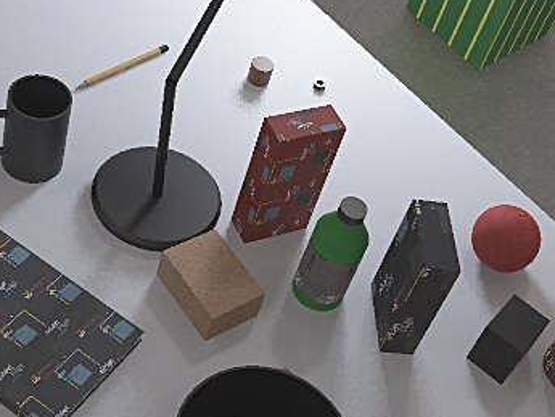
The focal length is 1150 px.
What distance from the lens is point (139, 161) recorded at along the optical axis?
1.345m

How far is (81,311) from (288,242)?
0.885 feet

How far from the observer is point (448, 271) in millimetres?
1166

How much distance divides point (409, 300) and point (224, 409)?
221 millimetres

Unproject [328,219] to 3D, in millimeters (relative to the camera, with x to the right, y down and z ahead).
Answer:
(54, 12, 1219)

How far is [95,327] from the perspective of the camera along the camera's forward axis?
3.903 ft

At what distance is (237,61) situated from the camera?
152.3cm

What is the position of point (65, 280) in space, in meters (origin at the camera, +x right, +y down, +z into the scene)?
(-0.224, 0.076, 1.217)

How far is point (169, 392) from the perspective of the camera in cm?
118.1

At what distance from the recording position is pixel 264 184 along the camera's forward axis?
1248mm

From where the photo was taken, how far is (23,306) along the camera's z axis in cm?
118.5

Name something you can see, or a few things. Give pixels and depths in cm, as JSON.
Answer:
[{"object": "bottle", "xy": [332, 256], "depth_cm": 122.0}, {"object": "box", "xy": [507, 338], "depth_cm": 124.7}]

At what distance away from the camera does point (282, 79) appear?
1521 mm

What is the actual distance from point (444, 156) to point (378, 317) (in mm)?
301

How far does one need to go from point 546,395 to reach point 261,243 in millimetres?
360
